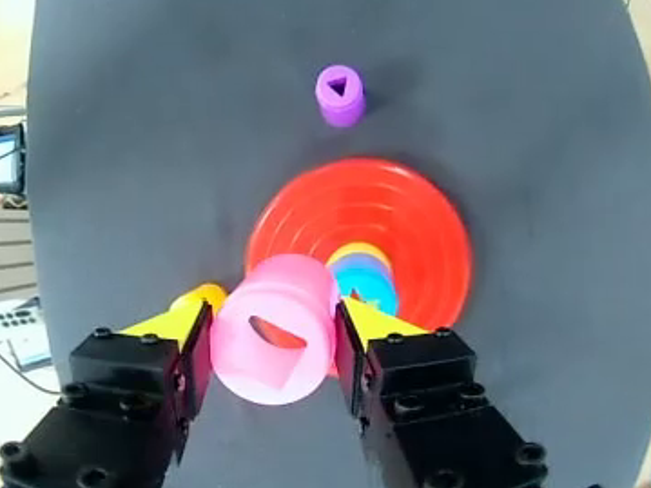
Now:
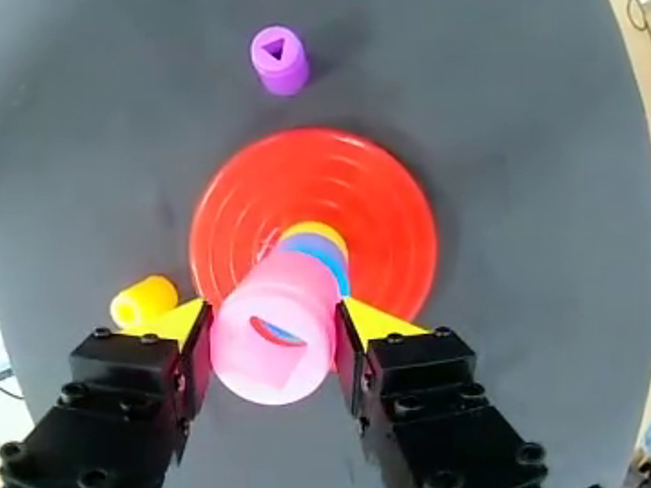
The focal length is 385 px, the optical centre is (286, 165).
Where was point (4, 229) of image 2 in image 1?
[57, 231]
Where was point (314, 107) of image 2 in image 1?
[367, 139]
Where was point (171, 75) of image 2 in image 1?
[234, 100]
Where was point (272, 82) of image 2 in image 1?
[332, 115]
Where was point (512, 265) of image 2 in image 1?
[535, 290]
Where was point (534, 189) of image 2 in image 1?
[559, 221]
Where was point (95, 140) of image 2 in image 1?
[158, 155]
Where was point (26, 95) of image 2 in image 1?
[88, 106]
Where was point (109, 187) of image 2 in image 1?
[170, 200]
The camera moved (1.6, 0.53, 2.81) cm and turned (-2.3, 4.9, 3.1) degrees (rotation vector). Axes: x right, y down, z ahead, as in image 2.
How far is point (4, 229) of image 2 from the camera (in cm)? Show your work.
Match in image 1: (57, 231)
Lens distortion: too large to triangulate
Depth by eye ≈ 30.3 cm
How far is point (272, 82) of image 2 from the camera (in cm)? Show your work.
Match in image 1: (332, 115)
Lens distortion: small
With the camera's turn undone = (332, 115) rotated by (2.3, -4.9, -3.1) degrees = (296, 98)
Parallax in x = 296 - 272 = 24 px
Pixels from centre = 296 - 286 = 10 px
Depth = (focal length · move right - pixels from centre · move ahead) / parallax = (385 · 1.6 - 10 · 2.81) / 24 = (616 - 28.1) / 24 = 587.9 / 24 = 24.5 cm
